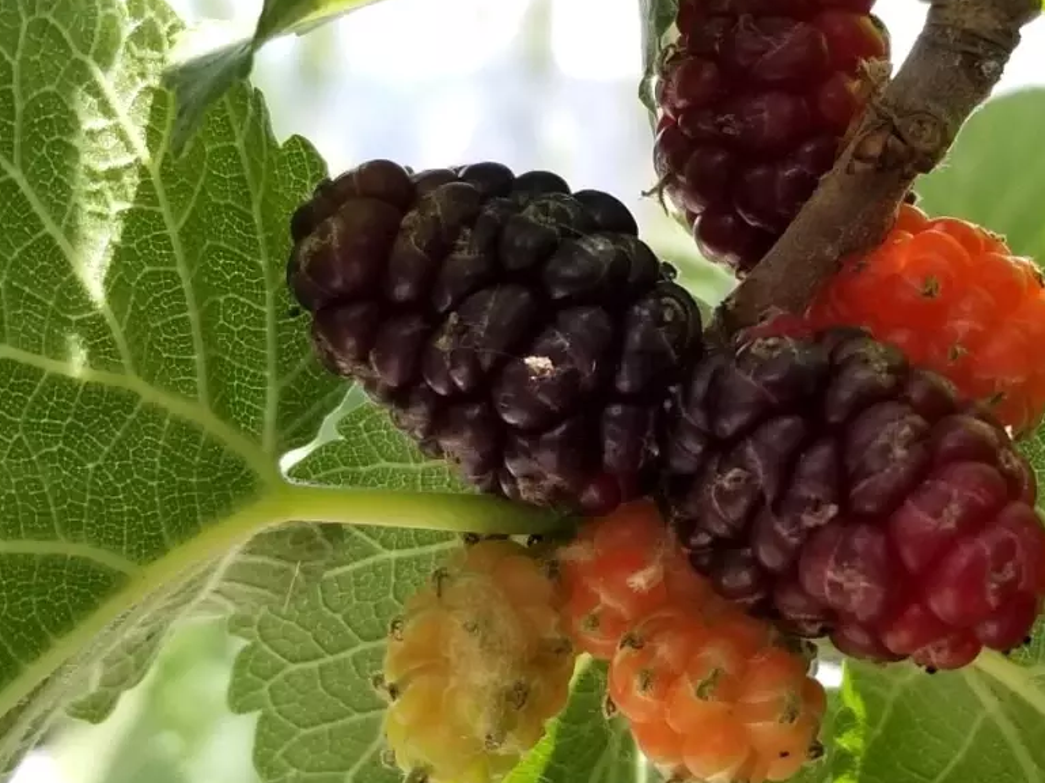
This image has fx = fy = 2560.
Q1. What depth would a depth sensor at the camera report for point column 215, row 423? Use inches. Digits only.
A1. 6.4

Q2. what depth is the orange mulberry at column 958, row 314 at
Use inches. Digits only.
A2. 6.0

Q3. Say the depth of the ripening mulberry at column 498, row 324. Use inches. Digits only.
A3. 5.7

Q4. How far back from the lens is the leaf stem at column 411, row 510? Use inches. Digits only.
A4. 6.3

